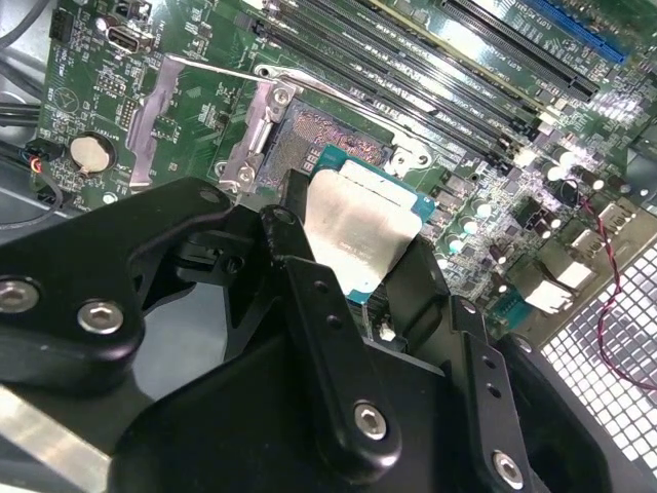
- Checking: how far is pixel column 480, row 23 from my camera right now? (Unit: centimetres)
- 18.7 centimetres
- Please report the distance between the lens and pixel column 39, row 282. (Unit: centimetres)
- 6.2 centimetres
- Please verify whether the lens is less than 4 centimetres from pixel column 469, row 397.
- no
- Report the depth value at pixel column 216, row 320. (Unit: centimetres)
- 22.6 centimetres
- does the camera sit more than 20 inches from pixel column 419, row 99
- no
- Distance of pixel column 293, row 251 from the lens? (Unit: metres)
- 0.102 metres
